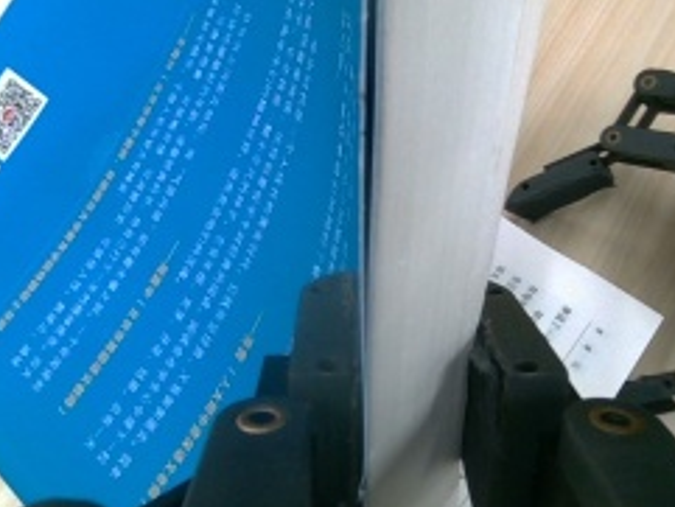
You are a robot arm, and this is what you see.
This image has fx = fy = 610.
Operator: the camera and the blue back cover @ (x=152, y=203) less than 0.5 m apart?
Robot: yes
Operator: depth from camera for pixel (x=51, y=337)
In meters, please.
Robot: Pixel (x=51, y=337) sits 0.232 m from the camera.
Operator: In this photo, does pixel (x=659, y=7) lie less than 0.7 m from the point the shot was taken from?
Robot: yes
